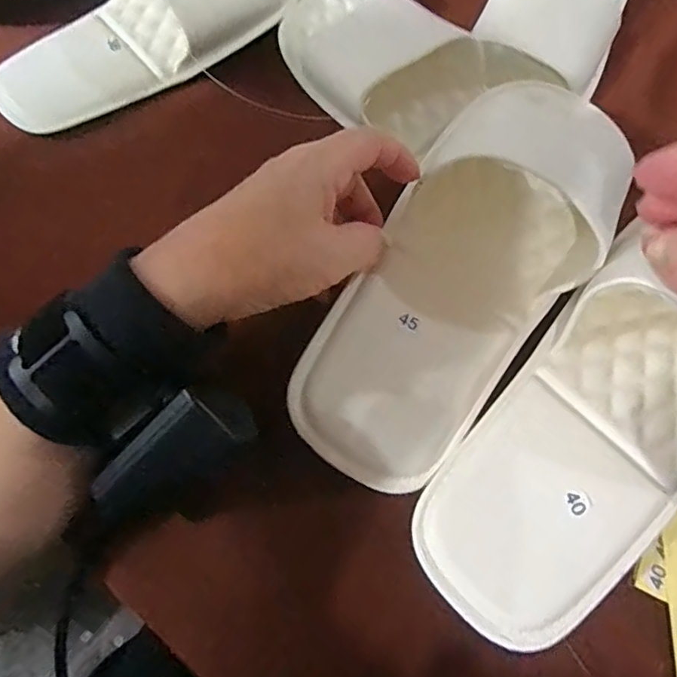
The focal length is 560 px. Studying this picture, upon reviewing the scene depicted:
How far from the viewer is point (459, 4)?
0.432 m

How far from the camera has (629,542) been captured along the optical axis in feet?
0.830

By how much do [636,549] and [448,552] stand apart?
0.287 ft

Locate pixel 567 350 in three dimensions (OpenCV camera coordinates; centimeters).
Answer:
(12.1, 0.6, 28.5)

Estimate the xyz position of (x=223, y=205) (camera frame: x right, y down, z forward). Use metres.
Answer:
(-0.046, -0.055, 0.229)

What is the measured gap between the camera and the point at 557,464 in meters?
0.264

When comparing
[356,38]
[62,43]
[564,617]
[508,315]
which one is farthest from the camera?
[62,43]

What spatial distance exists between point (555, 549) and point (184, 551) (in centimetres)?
16.7

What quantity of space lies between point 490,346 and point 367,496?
0.322ft

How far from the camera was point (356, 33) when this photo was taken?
35.4cm

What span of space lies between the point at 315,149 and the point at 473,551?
0.640 ft

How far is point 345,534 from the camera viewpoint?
0.884 feet

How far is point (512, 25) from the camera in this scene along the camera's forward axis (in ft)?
1.251

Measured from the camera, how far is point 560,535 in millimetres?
252

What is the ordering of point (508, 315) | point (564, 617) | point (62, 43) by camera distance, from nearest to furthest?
point (564, 617), point (508, 315), point (62, 43)

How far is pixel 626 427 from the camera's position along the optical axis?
0.269 m

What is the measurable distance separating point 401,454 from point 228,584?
0.096 meters

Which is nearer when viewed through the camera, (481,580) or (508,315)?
(481,580)

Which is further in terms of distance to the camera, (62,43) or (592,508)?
(62,43)

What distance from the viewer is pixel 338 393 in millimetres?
273

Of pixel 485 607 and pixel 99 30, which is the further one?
pixel 99 30

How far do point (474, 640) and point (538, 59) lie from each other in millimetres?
374

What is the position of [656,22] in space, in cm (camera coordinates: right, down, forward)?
(25.8, -25.6, 41.7)
